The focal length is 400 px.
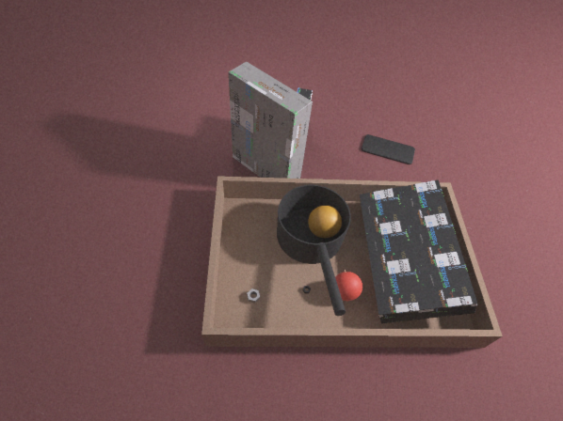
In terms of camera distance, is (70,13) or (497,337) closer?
(497,337)

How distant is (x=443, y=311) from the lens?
829 mm

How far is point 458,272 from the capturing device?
842 millimetres

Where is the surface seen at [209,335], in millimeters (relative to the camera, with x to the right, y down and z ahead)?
(-139, 241, 775)

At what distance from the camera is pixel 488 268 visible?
986 mm

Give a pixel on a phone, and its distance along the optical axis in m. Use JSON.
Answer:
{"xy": [388, 149], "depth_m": 1.192}

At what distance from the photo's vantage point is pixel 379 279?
882mm

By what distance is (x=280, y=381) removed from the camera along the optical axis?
80.4 centimetres

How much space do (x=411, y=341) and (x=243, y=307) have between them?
362mm

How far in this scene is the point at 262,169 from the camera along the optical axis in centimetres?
107.6

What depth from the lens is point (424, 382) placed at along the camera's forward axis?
82.0 centimetres

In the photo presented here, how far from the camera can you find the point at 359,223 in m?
1.04

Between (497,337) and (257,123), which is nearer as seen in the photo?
(497,337)

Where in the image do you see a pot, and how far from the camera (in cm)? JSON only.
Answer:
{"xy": [298, 226], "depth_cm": 101.3}

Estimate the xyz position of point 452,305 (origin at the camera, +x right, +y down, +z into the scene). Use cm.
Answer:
(34.3, 19.2, 80.7)

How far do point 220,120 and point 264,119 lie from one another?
0.34m

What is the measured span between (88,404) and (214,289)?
31.2 cm

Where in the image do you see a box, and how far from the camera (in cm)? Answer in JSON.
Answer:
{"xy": [267, 123], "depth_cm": 93.2}

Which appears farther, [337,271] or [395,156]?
[395,156]

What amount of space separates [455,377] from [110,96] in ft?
4.01
